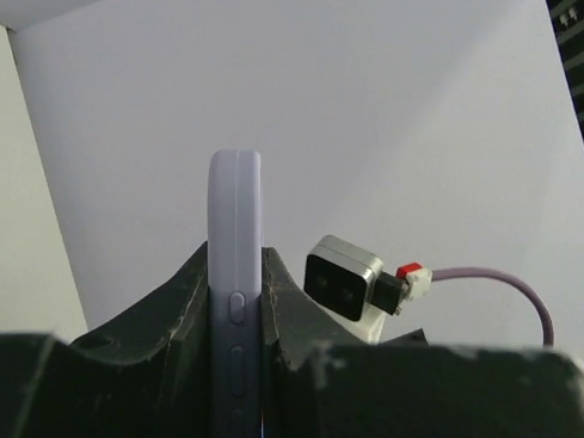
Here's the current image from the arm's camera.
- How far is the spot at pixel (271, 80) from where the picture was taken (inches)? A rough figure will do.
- 33 in, roughly.
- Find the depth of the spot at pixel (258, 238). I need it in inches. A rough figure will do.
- Maybe 4 in.
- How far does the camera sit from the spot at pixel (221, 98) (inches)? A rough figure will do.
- Close to 33 in.
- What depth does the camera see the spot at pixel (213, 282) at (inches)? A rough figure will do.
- Estimated at 4 in.
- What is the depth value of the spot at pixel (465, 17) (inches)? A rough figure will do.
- About 33 in.
